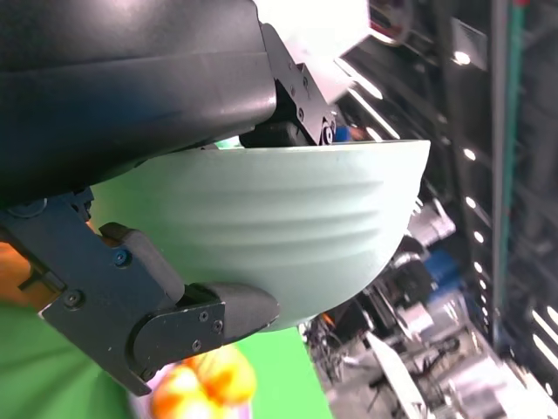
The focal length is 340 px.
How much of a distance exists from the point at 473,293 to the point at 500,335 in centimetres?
93.0

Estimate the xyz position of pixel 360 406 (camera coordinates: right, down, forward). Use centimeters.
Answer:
(68.8, 178.9, 309.3)

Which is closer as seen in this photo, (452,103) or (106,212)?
(106,212)

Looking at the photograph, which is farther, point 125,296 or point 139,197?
point 139,197

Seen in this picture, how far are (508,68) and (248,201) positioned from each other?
12.863 ft

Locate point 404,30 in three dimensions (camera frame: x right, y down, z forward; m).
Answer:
(1.436, -2.160, 4.055)

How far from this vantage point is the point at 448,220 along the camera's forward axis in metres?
2.633

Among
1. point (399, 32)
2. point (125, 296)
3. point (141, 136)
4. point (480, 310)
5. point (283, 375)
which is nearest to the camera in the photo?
point (141, 136)

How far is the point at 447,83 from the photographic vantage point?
4056 mm

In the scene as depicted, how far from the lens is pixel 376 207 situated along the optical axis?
0.135m

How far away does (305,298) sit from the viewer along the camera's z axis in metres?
0.149

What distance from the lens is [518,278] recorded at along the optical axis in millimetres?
5725

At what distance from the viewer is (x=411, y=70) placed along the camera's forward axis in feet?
14.545

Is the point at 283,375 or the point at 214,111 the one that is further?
the point at 283,375

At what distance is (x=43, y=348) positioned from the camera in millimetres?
286

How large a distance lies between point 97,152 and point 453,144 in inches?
210.99

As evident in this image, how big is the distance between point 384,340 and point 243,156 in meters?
3.590

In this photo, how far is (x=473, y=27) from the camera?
3.197 metres

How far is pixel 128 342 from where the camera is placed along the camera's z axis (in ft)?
0.315

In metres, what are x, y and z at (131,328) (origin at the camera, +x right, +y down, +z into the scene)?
(-0.044, 0.033, 0.096)

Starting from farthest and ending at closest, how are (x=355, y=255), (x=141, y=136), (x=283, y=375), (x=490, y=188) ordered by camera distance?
(x=490, y=188)
(x=283, y=375)
(x=355, y=255)
(x=141, y=136)
